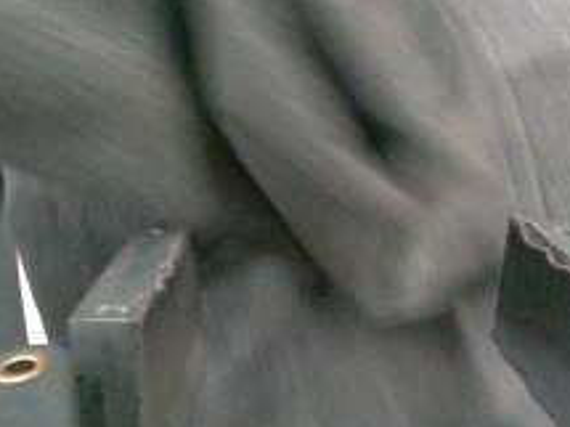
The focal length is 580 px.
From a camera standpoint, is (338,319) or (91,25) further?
(338,319)

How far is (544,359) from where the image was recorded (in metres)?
0.088

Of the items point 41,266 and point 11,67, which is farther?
point 41,266

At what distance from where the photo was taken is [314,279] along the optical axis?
5.59 inches

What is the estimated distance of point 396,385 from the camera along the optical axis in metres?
0.126

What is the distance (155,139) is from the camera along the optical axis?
10.4 centimetres

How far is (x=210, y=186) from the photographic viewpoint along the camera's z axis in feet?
0.379

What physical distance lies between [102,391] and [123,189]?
0.043 metres

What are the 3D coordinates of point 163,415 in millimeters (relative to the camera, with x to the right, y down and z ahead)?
(-17, 28, 80)

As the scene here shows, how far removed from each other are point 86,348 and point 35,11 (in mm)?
58

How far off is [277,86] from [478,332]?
0.239 ft

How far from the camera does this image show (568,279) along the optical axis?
0.082 m

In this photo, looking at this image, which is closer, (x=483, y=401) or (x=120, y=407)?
(x=120, y=407)

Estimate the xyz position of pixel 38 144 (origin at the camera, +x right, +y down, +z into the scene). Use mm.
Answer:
(-43, -12, 101)

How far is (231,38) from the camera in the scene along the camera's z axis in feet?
0.321

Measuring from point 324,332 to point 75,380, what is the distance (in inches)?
3.00

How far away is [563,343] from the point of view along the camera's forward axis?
83 mm
